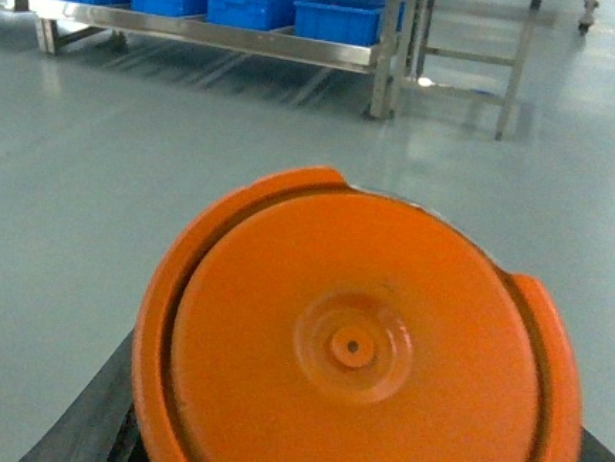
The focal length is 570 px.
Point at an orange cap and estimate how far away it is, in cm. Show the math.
Pixel: (340, 358)
Edges: (135, 341), (567, 341)
Size in the image = 567 - 135 = 432 px
True size ~ 5.1 cm
Distance = focal length * true size / size in the image = 570 * 5.1 / 432 = 6.7 cm
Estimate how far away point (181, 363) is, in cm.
6.6
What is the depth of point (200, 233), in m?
0.070
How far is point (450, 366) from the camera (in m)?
0.066
